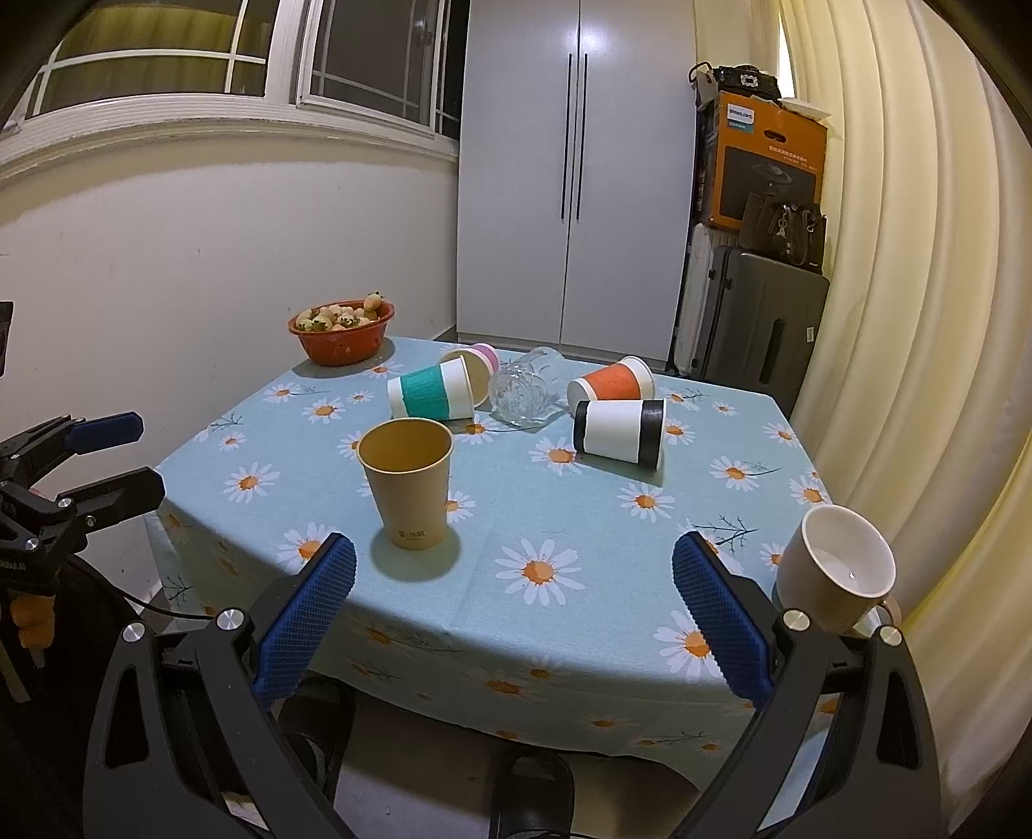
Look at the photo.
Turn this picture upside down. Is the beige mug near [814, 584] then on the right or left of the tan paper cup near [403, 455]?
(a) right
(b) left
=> b
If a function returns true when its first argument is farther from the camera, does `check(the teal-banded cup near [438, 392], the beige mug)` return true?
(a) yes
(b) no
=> a
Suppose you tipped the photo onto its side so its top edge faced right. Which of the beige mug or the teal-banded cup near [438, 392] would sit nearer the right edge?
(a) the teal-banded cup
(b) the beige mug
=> a
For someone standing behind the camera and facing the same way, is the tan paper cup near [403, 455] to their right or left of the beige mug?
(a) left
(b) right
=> a
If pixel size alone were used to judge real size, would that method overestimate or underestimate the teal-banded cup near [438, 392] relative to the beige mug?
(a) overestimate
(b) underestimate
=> b
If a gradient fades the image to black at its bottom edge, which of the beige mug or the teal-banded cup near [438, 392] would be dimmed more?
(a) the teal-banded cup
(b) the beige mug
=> b
